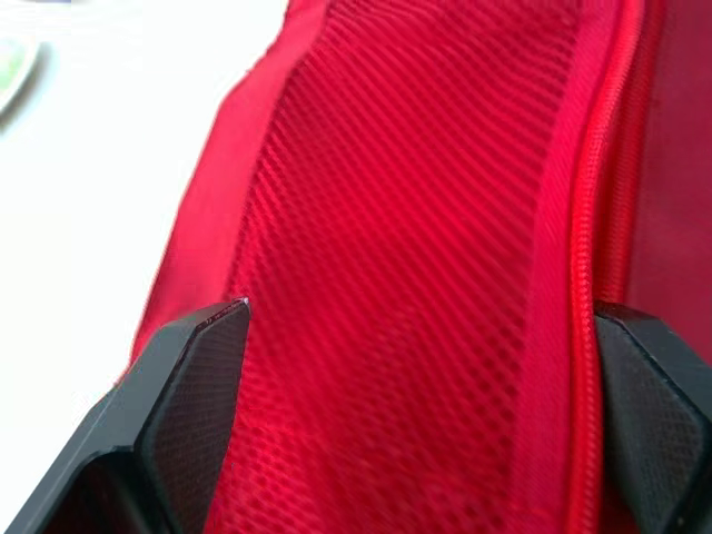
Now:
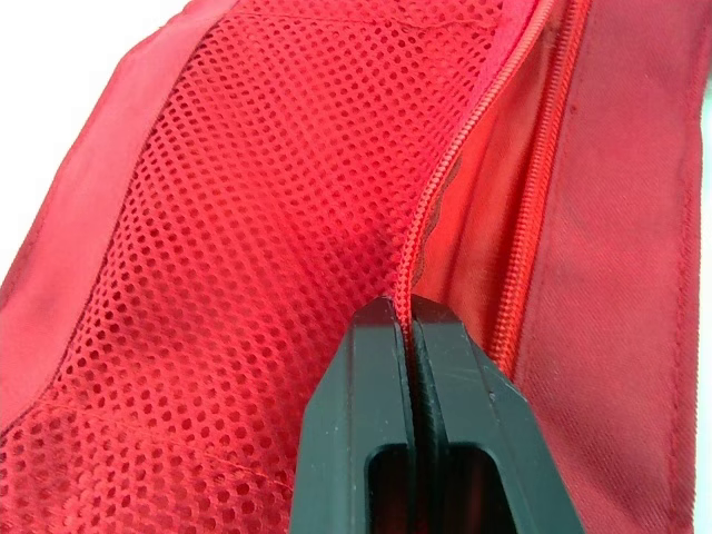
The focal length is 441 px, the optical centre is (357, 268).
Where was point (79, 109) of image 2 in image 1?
[155, 237]
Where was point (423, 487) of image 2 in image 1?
on the gripper
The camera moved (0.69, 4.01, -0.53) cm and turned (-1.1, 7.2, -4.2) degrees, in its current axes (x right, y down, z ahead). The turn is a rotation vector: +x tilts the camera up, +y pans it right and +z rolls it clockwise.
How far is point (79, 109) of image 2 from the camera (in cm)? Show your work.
In image 1: (155, 237)
Lens distortion: small
With the camera's turn undone = (155, 237) rotated by (1.1, -7.2, 4.2) degrees = (86, 208)
Disparity in y = 208 - 109 = 99 px
Pixels from centre = 208 - 268 = -60 px
Depth = (focal length × move down - pixels from centre × move ahead) / disparity = (441 × 4.01 - (-60) × (-0.53)) / 99 = (1768.41 - 31.8) / 99 = 1736.61 / 99 = 17.5 cm
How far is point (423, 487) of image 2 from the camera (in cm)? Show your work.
In image 1: it moves with the camera, so can't triangulate
Depth ≈ 6.4 cm
